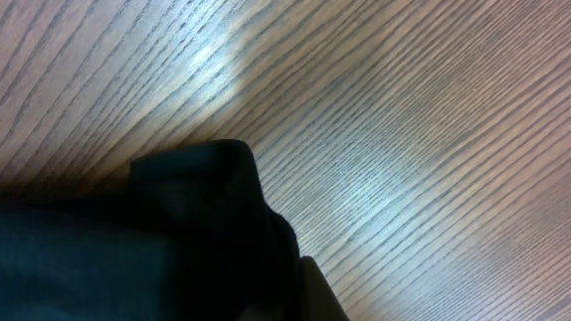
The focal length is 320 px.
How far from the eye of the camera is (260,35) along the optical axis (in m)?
0.190

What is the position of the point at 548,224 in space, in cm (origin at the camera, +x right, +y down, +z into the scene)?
(21.5, 5.2, 25.8)

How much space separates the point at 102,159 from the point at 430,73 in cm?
22.0

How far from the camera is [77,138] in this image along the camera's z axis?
0.675ft

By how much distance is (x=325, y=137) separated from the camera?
0.711ft

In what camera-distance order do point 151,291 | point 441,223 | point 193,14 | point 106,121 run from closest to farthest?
point 193,14 → point 106,121 → point 151,291 → point 441,223

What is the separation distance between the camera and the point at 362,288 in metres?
0.269

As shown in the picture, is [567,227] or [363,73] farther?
[567,227]

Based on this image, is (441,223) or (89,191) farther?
(441,223)

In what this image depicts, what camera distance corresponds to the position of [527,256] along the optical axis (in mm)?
269

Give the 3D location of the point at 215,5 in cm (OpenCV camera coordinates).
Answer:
(-4.0, -8.8, 18.2)

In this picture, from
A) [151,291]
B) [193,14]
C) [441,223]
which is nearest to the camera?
[193,14]

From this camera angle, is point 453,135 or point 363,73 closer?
point 363,73

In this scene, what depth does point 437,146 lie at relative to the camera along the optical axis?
8.84 inches

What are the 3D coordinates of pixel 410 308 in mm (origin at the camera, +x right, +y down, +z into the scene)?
(110, 130, 281)

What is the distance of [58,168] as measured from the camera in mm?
212

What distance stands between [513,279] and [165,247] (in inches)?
11.42

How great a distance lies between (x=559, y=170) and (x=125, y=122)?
1.027 feet

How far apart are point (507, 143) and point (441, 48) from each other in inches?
3.55

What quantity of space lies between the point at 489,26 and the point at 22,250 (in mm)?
325

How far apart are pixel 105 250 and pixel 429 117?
23.1cm

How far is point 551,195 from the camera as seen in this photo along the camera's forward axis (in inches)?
9.74

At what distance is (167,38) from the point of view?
0.187 metres
